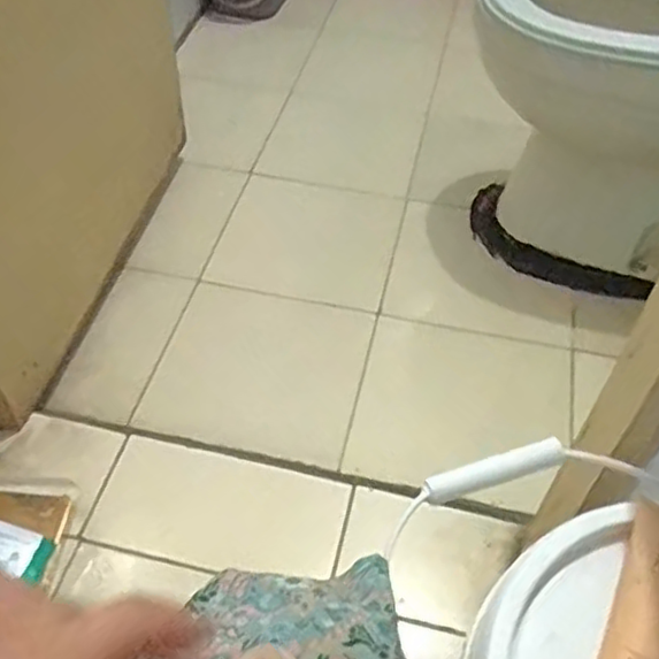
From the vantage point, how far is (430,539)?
2.897ft

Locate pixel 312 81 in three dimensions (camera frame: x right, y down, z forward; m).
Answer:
(-0.039, -0.547, 1.629)

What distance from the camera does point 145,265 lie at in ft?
4.033

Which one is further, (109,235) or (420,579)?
(109,235)

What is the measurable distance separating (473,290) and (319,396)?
1.078 feet

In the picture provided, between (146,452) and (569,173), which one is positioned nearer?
(146,452)

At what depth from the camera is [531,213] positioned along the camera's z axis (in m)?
1.270

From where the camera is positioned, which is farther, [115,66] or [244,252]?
[244,252]

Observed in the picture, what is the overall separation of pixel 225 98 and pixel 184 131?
0.184m

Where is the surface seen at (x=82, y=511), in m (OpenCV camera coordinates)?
(-0.302, 0.221, 0.898)

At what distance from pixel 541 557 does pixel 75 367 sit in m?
0.794

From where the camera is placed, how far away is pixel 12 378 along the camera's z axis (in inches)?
36.34

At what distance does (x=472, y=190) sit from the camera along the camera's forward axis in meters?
1.400

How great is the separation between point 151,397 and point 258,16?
1.116 metres

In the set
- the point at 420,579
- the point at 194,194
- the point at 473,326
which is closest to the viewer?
the point at 420,579

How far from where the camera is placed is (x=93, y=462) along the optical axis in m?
0.928

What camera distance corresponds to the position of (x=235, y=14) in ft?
5.807

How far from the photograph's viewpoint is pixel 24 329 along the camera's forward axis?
0.952 m

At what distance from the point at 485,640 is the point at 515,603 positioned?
0.031 metres

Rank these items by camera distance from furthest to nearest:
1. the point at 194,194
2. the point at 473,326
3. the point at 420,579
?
the point at 194,194
the point at 473,326
the point at 420,579

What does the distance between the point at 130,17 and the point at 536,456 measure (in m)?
0.920

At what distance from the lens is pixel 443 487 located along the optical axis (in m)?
0.517

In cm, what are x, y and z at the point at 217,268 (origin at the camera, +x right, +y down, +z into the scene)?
(-18.9, -10.3, 125.1)
